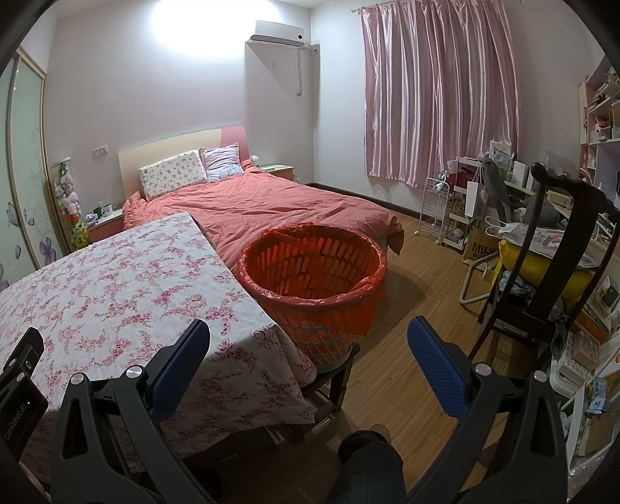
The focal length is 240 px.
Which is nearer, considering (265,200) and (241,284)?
(241,284)

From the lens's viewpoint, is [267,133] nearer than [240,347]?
No

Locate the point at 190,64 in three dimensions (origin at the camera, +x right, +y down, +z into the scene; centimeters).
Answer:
(-133.4, -208.7, 179.2)

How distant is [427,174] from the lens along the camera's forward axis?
2.186m

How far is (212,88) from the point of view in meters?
2.103

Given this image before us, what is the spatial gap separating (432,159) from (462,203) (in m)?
0.606

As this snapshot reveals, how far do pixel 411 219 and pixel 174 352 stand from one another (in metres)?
2.762

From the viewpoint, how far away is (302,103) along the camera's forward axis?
9.608 feet

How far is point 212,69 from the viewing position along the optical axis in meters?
1.981

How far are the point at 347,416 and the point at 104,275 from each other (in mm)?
950

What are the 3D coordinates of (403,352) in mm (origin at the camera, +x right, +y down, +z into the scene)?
(464, 496, 1057)

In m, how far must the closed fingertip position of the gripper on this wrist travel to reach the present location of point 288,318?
0.239

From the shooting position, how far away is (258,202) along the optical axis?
5.240 ft

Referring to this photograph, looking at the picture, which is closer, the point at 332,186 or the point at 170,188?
the point at 170,188

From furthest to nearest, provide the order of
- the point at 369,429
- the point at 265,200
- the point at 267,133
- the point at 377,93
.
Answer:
the point at 267,133
the point at 377,93
the point at 265,200
the point at 369,429

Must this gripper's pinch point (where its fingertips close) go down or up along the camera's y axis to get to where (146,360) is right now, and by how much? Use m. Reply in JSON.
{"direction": "down", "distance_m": 0.098}

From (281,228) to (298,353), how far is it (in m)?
0.301

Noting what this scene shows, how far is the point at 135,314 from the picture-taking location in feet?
0.958

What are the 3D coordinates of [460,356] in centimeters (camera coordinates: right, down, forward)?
(5.8, 4.0, 7.2)

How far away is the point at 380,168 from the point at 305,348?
2642 millimetres

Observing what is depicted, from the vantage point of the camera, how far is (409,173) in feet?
7.749

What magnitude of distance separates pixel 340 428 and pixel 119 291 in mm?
876

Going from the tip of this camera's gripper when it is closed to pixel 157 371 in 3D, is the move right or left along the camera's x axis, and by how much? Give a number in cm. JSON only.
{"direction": "left", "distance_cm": 5.5}

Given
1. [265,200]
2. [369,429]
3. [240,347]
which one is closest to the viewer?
[240,347]

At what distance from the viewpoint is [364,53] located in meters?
2.060

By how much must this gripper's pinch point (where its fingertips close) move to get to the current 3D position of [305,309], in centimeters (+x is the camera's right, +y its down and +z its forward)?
(-0.8, 4.5, 21.0)

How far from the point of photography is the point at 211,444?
0.297 metres
